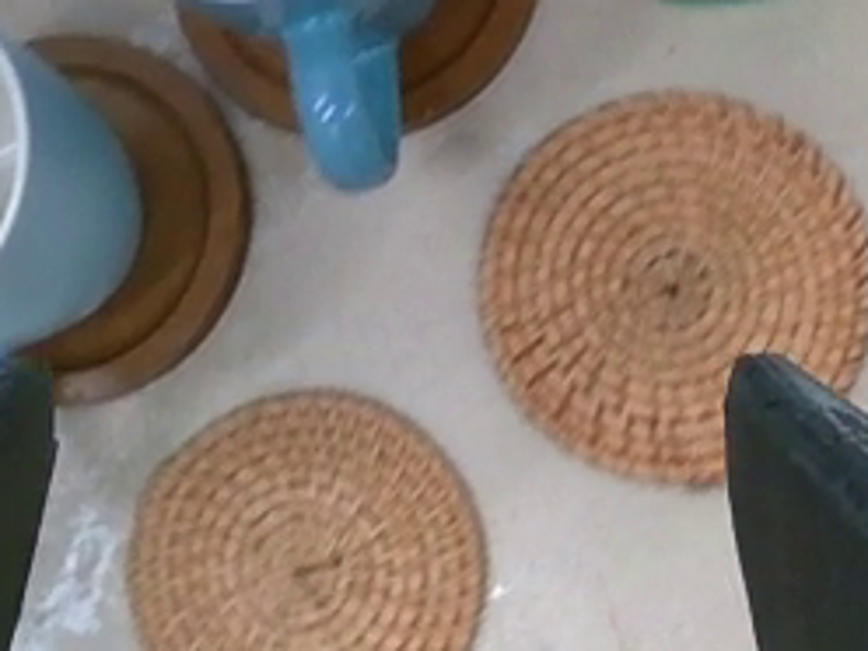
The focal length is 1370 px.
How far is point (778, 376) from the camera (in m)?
0.136
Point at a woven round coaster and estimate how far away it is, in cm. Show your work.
Position in the image: (673, 236)
Opposite edges: (513, 394), (834, 165)
Apparent size = sqrt((834 - 513)^2 + (394 - 165)^2) = 394 px
Real size: about 10.9 cm
Depth = focal length * real size / apparent size = 1370 * 10.9 / 394 = 37.9 cm
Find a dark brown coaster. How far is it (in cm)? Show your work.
Position in the image: (176, 288)
Opposite edges: (141, 50), (141, 383)
Apparent size = 383 - 50 = 333 px
Real size: about 9.7 cm
Depth = focal length * real size / apparent size = 1370 * 9.7 / 333 = 39.9 cm
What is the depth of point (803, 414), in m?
0.123
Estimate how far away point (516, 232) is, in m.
0.383
